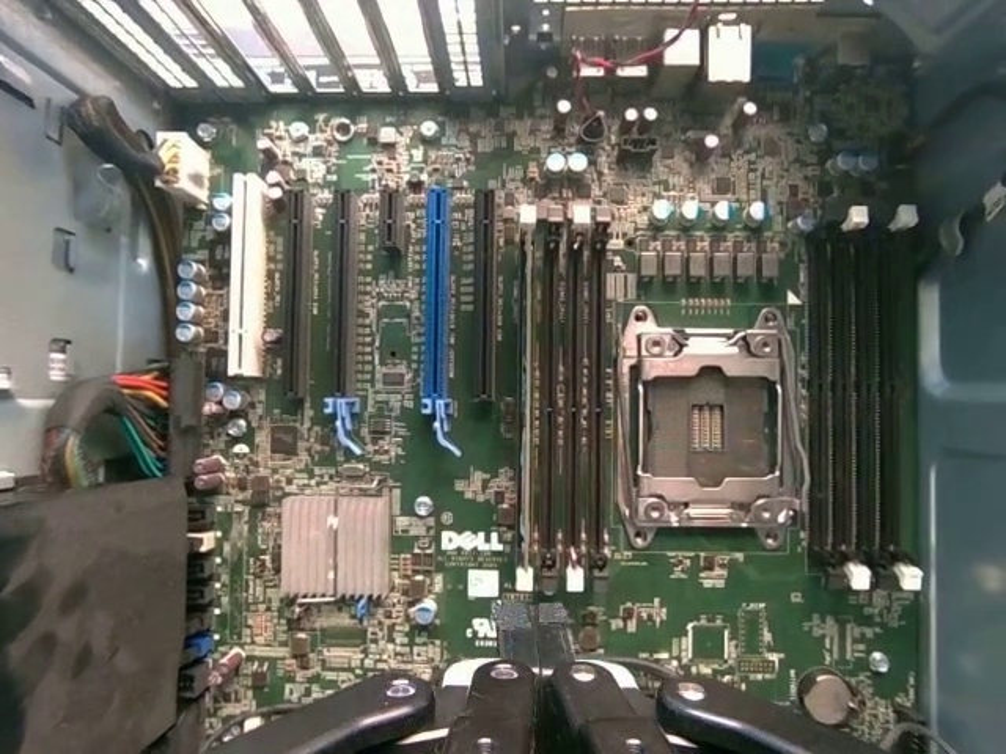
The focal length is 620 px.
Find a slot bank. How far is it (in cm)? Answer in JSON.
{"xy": [569, 393], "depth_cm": 26.8}
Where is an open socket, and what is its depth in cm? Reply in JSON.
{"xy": [701, 417], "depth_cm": 26.7}
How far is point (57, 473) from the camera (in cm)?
20.1
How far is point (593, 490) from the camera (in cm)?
26.5
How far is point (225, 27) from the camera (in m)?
0.224
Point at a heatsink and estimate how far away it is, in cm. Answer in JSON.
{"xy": [334, 545], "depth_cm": 26.1}
